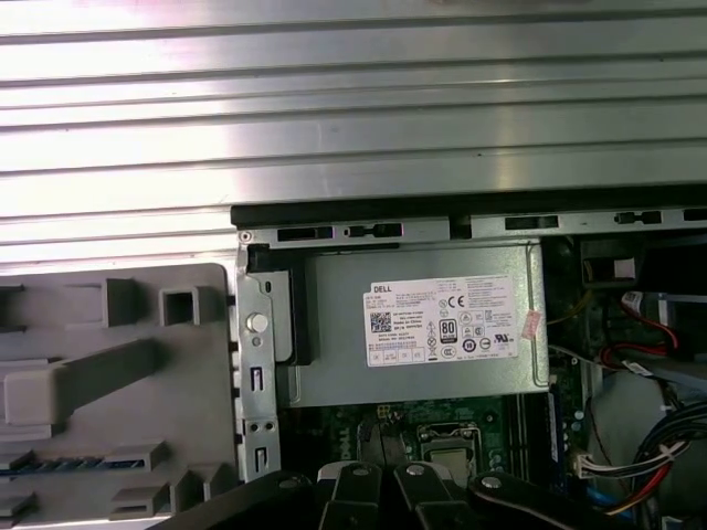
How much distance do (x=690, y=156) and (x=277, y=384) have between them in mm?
412

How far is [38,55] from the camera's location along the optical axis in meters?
0.380

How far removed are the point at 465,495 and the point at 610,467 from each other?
0.957 feet

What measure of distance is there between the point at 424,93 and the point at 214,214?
0.698 feet

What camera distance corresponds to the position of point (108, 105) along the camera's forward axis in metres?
0.380

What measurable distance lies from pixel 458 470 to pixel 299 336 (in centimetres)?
22.5

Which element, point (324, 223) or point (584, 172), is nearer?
point (324, 223)

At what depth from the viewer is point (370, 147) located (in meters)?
0.383

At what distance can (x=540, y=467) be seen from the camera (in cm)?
35.3

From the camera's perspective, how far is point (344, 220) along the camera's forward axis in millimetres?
213

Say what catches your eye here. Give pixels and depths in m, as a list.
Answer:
- grey tray (204, 370): 0.371 m

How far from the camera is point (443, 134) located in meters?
0.385

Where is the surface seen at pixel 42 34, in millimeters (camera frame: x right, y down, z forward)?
(-272, -208, 381)

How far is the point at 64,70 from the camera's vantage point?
1.247ft

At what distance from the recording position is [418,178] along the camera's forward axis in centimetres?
38.3

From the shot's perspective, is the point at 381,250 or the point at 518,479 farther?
the point at 381,250

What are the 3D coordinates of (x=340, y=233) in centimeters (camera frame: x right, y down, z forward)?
(-0.5, -1.8, 21.3)

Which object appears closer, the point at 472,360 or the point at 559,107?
the point at 472,360
